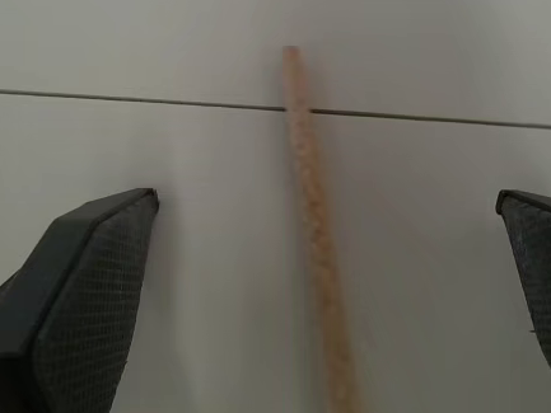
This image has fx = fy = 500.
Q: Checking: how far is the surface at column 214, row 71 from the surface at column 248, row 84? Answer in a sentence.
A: The straight-line distance between the surface at column 214, row 71 and the surface at column 248, row 84 is 0.009 m.
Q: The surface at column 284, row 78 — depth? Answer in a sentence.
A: Judging by eye, the surface at column 284, row 78 is 0.111 m from the camera.
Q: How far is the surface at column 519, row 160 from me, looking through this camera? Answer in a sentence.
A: In camera coordinates, the surface at column 519, row 160 has a depth of 0.111 m.
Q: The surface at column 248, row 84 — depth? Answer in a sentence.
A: The picture puts the surface at column 248, row 84 at a depth of 0.112 m.
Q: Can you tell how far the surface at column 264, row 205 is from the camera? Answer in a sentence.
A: The z-distance from the camera to the surface at column 264, row 205 is 0.104 m.
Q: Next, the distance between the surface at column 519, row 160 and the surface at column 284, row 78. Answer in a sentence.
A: Between the surface at column 519, row 160 and the surface at column 284, row 78, the distance is 0.056 m.
